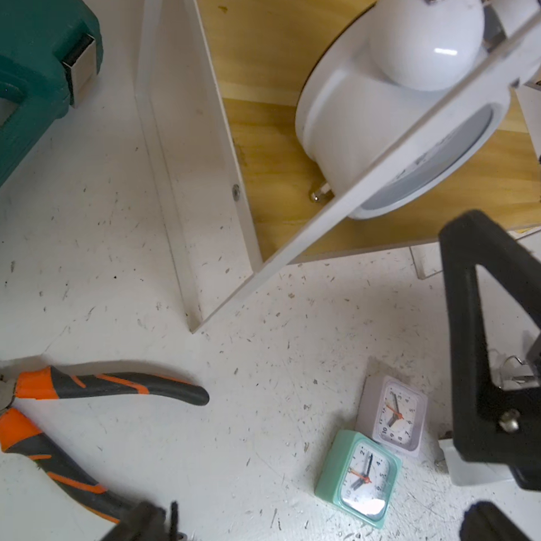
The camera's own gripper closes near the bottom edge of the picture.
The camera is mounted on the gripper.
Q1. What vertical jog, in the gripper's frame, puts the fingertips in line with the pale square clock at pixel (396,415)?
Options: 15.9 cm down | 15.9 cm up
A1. 15.9 cm down

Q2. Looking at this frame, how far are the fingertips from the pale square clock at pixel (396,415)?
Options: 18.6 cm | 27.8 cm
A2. 27.8 cm

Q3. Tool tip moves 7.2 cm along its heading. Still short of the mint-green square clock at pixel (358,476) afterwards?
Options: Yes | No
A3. Yes

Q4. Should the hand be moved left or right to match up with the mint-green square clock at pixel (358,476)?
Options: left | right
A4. right

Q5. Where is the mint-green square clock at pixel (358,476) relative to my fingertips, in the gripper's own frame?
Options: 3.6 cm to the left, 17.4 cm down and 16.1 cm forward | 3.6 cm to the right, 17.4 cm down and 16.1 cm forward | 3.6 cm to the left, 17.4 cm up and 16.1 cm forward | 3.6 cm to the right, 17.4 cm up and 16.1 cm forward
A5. 3.6 cm to the right, 17.4 cm down and 16.1 cm forward

